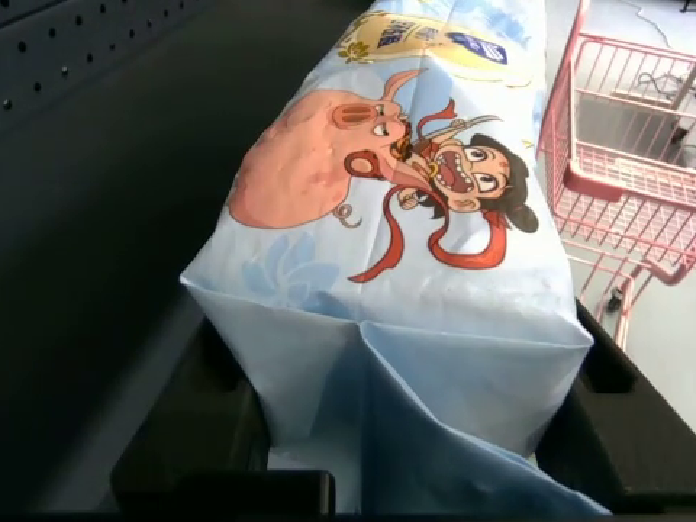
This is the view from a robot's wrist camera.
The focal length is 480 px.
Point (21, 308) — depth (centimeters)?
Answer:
I'd estimate 20.9 centimeters.
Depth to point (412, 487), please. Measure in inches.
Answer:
3.0 inches from the camera.
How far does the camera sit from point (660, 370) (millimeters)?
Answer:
I'd say 1099 millimeters.
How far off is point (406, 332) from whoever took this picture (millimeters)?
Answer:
The camera is 71 millimeters from point (406, 332).
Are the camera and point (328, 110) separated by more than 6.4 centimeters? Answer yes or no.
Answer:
yes
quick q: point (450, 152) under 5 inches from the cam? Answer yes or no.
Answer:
yes
